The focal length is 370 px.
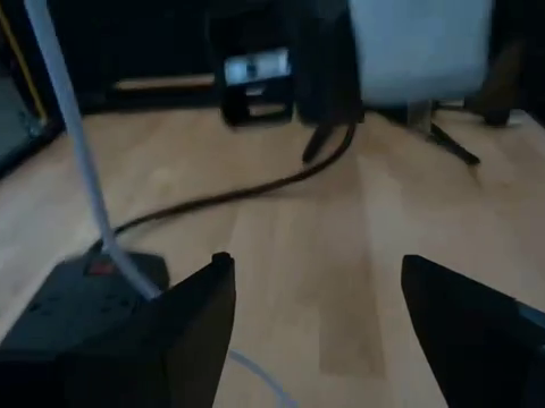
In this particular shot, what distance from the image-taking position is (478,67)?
101 millimetres

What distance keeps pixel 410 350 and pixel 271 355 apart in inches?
3.73

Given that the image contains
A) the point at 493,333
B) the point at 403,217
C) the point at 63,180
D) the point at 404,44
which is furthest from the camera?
the point at 63,180

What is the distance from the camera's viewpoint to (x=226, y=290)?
0.090 metres

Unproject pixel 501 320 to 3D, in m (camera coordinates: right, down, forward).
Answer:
(0.041, 0.021, 0.064)

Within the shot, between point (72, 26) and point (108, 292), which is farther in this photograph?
point (72, 26)

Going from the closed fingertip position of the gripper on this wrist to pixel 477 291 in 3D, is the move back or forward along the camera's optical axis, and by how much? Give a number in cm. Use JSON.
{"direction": "back", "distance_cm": 3.2}

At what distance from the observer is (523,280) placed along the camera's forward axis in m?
0.283

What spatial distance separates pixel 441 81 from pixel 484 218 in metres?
0.292

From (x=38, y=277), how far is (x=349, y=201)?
1.009ft

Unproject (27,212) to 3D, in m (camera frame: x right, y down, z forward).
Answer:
(-0.282, 0.010, 0.431)

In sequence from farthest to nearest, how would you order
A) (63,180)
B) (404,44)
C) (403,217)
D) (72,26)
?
(72,26) → (63,180) → (403,217) → (404,44)

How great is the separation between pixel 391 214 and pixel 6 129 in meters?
3.275

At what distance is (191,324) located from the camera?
67 mm

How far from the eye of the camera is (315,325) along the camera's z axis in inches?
10.64

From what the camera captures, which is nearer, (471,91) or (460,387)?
(460,387)

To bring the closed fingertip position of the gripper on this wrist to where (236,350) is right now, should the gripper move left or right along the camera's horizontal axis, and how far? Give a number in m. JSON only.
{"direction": "left", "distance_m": 0.039}

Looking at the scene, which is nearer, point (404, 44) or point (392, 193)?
point (404, 44)

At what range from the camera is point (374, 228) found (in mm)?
351

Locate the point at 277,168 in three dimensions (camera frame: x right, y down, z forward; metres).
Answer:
(0.007, -0.044, 0.456)

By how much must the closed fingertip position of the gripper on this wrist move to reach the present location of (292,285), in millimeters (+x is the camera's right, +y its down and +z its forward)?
(3, 47, 196)

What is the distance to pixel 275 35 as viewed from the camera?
178mm

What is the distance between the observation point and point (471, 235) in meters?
0.330

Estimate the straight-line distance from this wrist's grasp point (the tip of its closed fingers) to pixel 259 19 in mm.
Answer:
125

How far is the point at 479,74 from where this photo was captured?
0.102 m

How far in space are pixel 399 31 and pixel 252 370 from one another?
0.727ft
